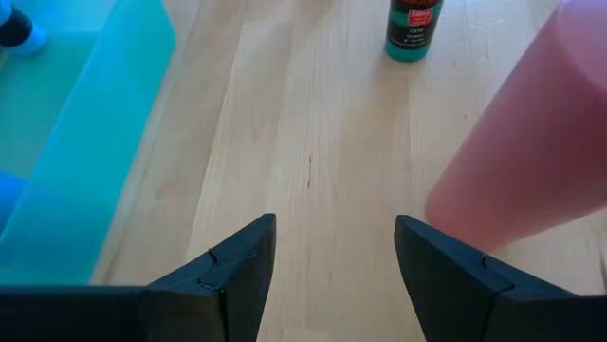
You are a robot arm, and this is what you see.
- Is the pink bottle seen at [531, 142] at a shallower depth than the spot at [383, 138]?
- Yes.
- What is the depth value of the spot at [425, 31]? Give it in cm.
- 21.0 centimetres.
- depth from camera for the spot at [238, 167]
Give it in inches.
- 8.4 inches.
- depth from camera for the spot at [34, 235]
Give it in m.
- 0.152 metres.
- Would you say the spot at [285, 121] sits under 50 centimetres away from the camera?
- Yes.
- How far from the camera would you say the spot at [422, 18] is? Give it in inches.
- 7.8 inches.
